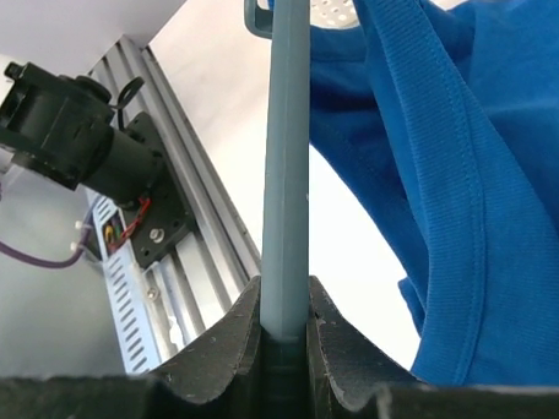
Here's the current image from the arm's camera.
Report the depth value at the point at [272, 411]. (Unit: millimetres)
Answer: It's about 92 millimetres away.
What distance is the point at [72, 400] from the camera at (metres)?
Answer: About 0.033 metres.
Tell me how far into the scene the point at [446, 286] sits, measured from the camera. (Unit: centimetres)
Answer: About 18.7 centimetres from the camera.
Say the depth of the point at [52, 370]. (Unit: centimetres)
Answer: It's roughly 46.7 centimetres from the lens.
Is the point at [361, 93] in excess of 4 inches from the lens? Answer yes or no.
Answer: Yes
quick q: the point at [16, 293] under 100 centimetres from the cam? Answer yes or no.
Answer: Yes
